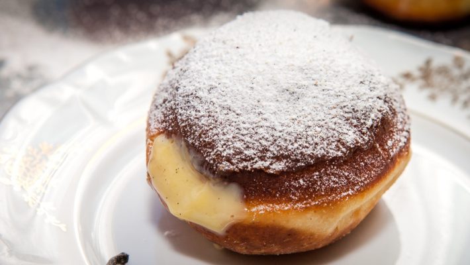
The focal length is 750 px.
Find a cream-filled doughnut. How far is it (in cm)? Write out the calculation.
Location: (275, 134)
Opposite edges: (148, 150), (406, 118)
Apparent size = √((406 - 148)² + (150 - 118)²) = 260 px
Real size ≈ 8.5 cm
Depth = focal length · real size / apparent size = 750 · 8.5 / 260 = 24.5 cm
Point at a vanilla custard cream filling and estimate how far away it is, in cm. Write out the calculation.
Location: (193, 189)
Opposite edges: (151, 154), (234, 222)
Apparent size = √((234 - 151)² + (222 - 154)²) = 107 px
Real size ≈ 3.5 cm
Depth = focal length · real size / apparent size = 750 · 3.5 / 107 = 24.5 cm
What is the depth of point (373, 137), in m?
0.247
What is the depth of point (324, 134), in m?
0.240
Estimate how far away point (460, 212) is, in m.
0.273
